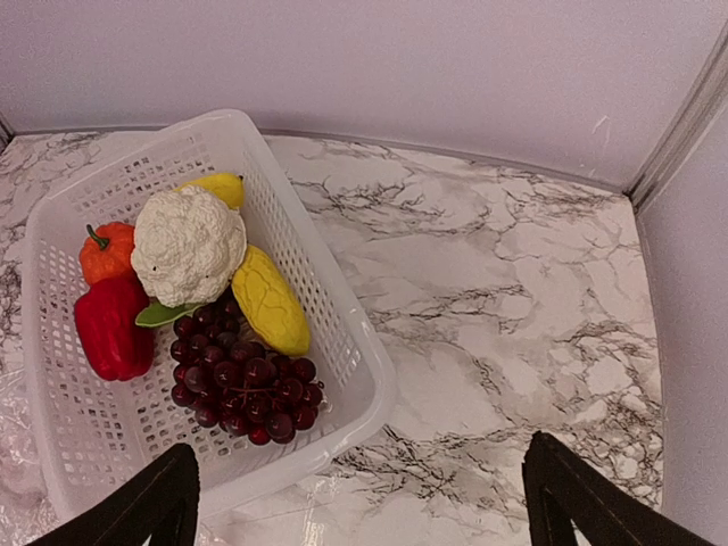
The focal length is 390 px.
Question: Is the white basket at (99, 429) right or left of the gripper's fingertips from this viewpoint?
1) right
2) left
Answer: 2

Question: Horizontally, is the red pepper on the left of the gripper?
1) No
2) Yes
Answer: 2

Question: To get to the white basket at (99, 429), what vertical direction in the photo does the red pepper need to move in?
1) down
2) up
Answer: 1

